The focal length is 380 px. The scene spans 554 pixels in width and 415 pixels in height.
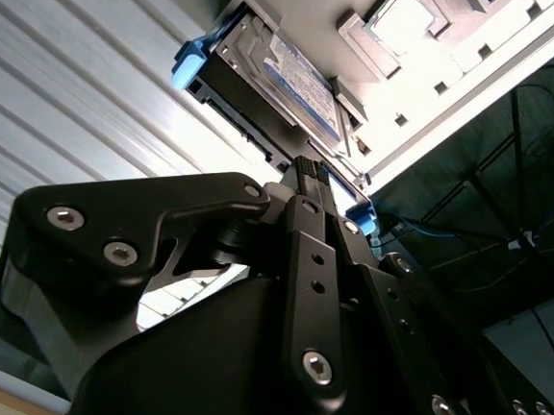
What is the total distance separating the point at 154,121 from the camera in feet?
1.10

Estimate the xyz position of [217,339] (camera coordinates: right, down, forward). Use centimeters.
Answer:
(-1.1, 2.4, 7.0)

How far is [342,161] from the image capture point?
0.615 ft

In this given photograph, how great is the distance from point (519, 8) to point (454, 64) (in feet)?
0.18

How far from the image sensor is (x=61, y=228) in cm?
7.0

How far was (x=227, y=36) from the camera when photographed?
0.17 m

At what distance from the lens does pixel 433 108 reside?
0.32 meters

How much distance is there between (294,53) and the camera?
0.871 ft

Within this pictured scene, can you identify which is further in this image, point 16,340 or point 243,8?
point 243,8

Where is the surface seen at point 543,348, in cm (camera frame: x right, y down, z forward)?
(104.4, 55.2, 144.7)

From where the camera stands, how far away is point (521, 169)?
102.2 centimetres

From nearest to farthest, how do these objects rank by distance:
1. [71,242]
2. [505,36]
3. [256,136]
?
[71,242] → [256,136] → [505,36]

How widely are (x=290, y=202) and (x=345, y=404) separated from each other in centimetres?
6.6

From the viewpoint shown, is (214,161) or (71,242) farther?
(214,161)

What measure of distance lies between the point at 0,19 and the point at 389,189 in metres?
1.17

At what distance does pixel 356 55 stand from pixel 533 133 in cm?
115.5

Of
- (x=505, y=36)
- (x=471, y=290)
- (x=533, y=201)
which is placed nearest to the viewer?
(x=505, y=36)

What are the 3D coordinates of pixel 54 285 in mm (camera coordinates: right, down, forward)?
(-41, 14, 70)

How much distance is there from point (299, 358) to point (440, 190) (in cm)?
135.0

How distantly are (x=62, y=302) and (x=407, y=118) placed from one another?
1.022 ft

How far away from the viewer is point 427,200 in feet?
4.30

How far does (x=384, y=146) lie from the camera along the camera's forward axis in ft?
1.12
